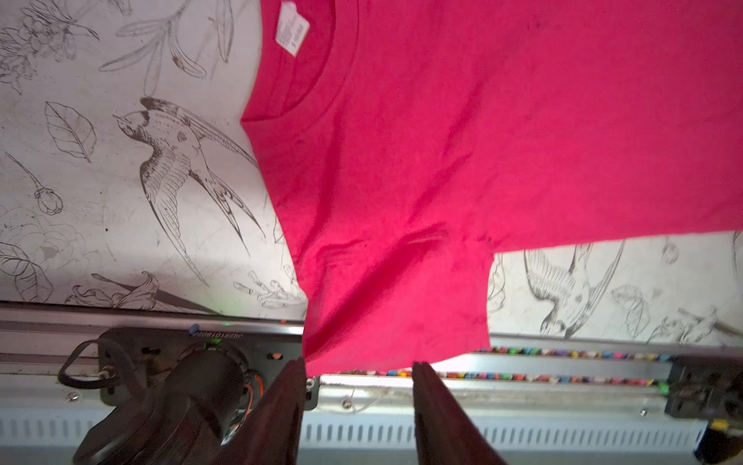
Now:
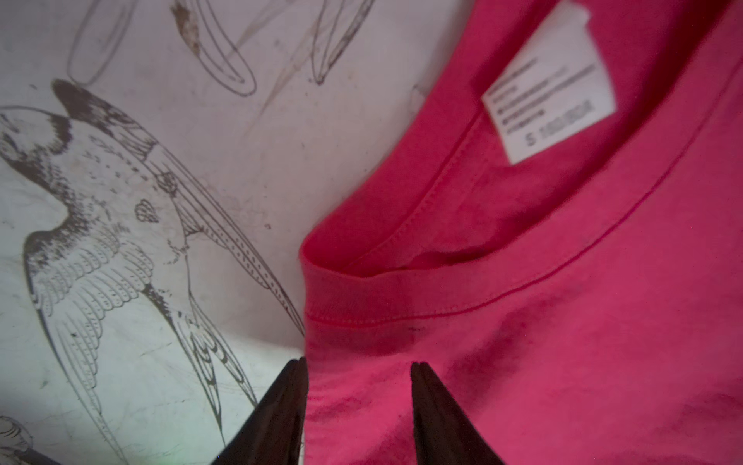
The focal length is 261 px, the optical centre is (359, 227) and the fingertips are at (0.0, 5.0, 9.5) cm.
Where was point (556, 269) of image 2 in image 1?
[339, 89]
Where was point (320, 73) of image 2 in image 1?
[225, 59]
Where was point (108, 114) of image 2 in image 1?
[160, 103]
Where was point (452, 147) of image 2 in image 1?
[278, 63]
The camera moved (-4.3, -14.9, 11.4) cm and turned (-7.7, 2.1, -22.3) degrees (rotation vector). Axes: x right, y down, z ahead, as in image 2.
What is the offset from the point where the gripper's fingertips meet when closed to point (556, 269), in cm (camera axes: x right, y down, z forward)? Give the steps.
Same point in image 1: (339, 89)
Lens distortion: small, but non-square pixels can throw off triangulation
Depth by eye ≈ 8.7 cm
Right of the camera = (x - centre x) · depth / focal length = (556 - 359) · 8.7 / 261 = 6.6 cm
Down from the camera = (y - centre y) · depth / focal length = (269 - 227) · 8.7 / 261 = 1.4 cm
Offset = (right, down, depth) - fingertips = (6.6, 1.4, 8.7) - (0.0, 5.0, 9.5) = (6.6, -3.6, -0.8) cm
Would the fingertips close on that exact spot? no
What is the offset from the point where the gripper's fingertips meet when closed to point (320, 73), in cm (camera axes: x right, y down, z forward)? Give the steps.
Same point in image 1: (225, 59)
Lens distortion: small, but non-square pixels can throw off triangulation
Depth by eye ≈ 7.6 cm
Right of the camera ≈ -1.1 cm
Down from the camera ≈ -4.2 cm
Offset = (right, down, depth) - fingertips = (-1.1, -4.2, 7.6) - (0.0, 5.0, 9.5) = (-1.1, -9.2, -1.9) cm
Would the fingertips close on that exact spot? no
